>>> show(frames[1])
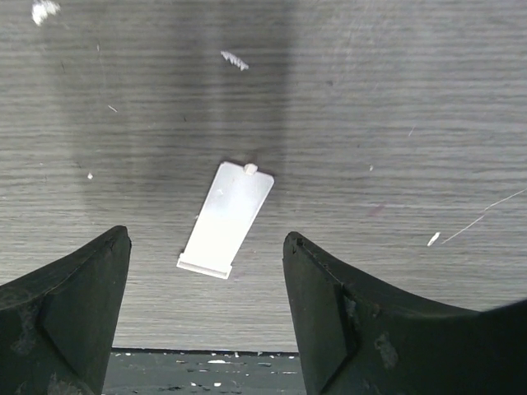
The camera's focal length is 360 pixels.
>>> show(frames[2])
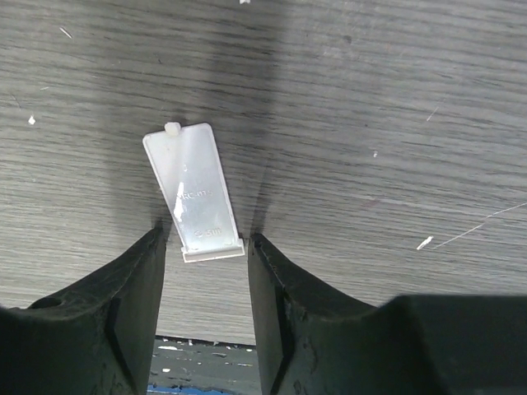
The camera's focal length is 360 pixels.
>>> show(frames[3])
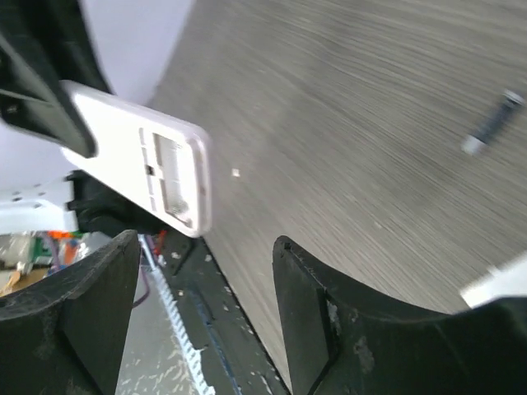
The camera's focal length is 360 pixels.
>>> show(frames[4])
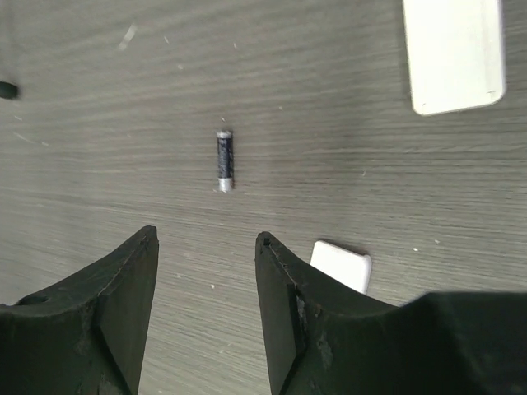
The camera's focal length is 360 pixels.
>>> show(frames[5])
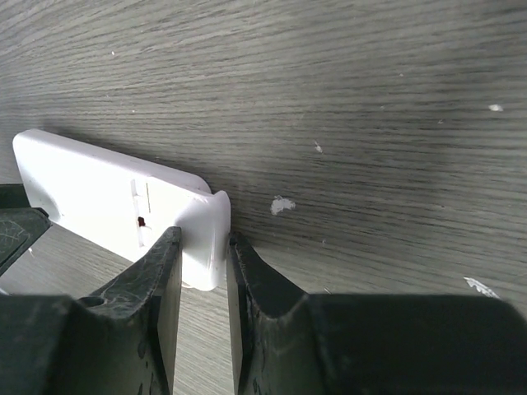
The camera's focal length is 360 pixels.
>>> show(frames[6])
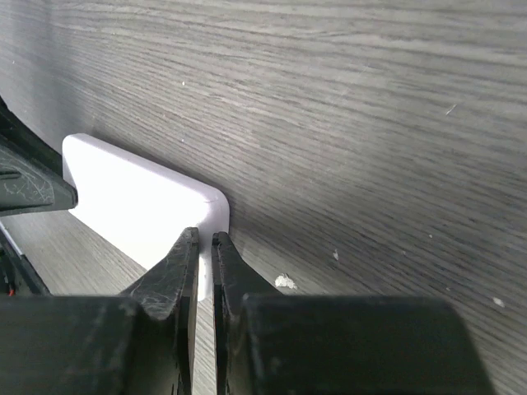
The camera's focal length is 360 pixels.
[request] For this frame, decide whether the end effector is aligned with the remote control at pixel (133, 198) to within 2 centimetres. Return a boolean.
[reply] false
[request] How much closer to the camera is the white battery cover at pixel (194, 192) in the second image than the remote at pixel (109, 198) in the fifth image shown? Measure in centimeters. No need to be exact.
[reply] 4 centimetres
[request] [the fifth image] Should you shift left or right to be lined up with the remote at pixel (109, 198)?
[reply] left
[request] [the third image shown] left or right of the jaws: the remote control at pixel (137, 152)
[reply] left
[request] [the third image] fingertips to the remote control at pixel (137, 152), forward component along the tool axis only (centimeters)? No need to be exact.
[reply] ~4 centimetres
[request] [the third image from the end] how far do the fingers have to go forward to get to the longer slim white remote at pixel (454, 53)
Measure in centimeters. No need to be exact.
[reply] ~7 centimetres
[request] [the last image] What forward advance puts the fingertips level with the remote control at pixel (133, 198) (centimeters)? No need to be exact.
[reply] ~3 centimetres
